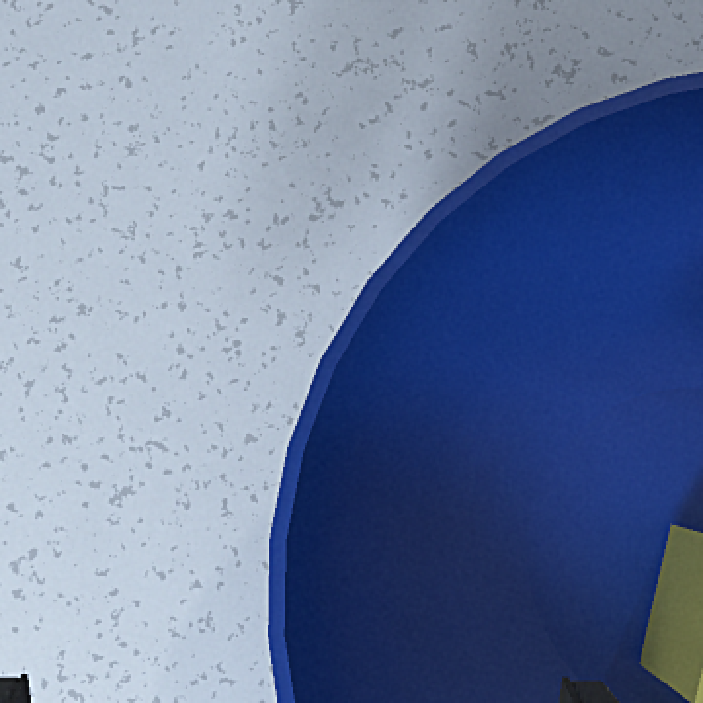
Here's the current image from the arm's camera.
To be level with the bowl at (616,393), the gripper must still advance 74 millimeters.
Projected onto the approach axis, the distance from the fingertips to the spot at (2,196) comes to 107 millimeters.
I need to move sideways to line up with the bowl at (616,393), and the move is 77 millimeters right.
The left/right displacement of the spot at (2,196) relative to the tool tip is 77 millimeters left.
